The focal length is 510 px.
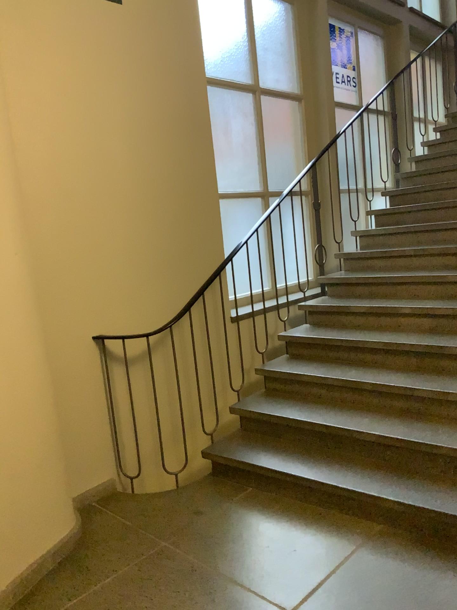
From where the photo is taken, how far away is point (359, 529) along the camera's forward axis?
230 cm

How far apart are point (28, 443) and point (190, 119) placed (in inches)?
89.1

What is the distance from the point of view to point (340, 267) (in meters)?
4.25

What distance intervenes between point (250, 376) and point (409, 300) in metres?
1.26

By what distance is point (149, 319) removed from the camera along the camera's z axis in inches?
124

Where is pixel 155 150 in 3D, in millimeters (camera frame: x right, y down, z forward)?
(-454, -924, 3164)

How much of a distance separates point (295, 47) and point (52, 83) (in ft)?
8.68

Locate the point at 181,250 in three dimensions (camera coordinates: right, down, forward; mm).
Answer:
(-306, -316, 3338)

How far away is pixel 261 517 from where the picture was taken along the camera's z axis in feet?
8.13

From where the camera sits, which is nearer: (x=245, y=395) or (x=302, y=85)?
(x=245, y=395)

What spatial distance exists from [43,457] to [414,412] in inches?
74.6

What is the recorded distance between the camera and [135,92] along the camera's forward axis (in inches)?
120

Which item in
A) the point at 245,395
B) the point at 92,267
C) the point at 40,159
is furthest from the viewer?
the point at 245,395

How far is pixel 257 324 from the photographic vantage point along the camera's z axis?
12.5 feet

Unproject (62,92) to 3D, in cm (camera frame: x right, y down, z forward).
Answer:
(-88, -109, 270)

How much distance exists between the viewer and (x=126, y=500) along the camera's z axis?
276cm

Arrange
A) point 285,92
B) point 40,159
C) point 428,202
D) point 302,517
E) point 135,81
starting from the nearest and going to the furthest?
point 302,517 → point 40,159 → point 135,81 → point 428,202 → point 285,92

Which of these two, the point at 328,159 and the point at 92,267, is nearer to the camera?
the point at 92,267

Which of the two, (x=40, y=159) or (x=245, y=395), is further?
(x=245, y=395)

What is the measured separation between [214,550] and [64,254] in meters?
1.64

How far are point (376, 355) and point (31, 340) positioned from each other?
6.63 feet

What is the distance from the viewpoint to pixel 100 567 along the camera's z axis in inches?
86.9

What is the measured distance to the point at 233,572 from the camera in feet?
6.86
